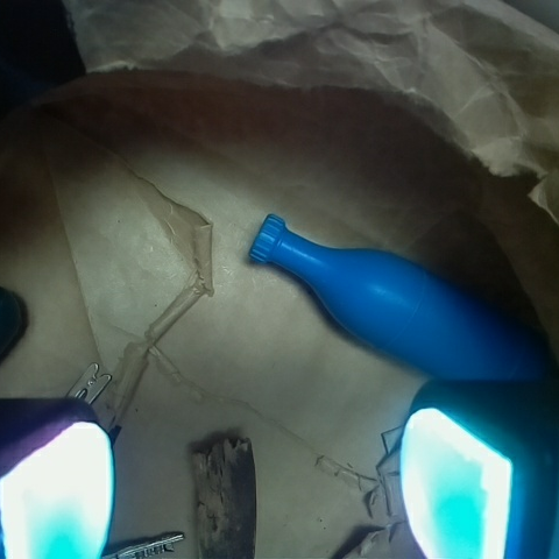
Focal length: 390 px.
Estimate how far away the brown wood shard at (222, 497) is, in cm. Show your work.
Physical size ≈ 2.2 cm
Opposite edges: (194, 499), (255, 495)
Size in pixels = √((255 - 194)² + (499 - 495)²) = 61 px
Distance = focal length · physical size / size in pixels = 390 · 2.2 / 61 = 14.1 cm
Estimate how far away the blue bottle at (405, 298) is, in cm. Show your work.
Physical size ≈ 3.1 cm
Opposite edges: (381, 348), (421, 267)
Size in pixels = √((421 - 381)² + (348 - 267)²) = 90 px
Distance = focal length · physical size / size in pixels = 390 · 3.1 / 90 = 13.4 cm
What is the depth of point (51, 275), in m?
0.144
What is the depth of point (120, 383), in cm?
14.6
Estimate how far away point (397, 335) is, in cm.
12.8
